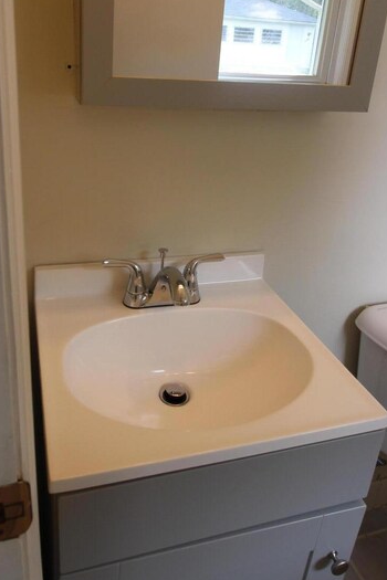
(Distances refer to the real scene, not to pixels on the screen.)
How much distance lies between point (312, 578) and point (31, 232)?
0.83 metres

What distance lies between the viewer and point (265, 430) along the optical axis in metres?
0.76

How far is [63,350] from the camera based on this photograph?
2.82 ft

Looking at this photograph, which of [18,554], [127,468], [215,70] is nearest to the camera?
[18,554]

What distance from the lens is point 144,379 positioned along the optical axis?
98cm

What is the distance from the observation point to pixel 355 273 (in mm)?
1262

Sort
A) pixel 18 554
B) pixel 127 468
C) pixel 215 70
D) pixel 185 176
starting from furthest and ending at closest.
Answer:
1. pixel 185 176
2. pixel 215 70
3. pixel 127 468
4. pixel 18 554

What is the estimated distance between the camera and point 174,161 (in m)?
0.95

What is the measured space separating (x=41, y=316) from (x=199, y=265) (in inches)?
14.5

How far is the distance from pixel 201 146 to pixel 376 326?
66 centimetres

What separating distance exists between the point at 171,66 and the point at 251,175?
329 millimetres

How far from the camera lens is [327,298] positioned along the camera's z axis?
1.27 metres

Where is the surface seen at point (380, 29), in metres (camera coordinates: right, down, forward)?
(0.37, -0.52, 0.85)

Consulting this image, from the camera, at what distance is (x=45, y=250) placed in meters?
0.95

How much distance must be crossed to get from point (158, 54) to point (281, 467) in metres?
0.72

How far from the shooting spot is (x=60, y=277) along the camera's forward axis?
0.98 meters

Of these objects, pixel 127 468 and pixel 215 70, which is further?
pixel 215 70

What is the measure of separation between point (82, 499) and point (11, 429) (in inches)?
11.5

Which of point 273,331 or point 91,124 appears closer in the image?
point 91,124

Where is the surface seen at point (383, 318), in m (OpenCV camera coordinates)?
(0.48, 0.06, 1.25)

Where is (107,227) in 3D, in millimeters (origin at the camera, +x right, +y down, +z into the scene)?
(-186, -141, 974)

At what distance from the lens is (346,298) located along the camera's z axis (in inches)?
50.9

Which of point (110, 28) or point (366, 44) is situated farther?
point (366, 44)
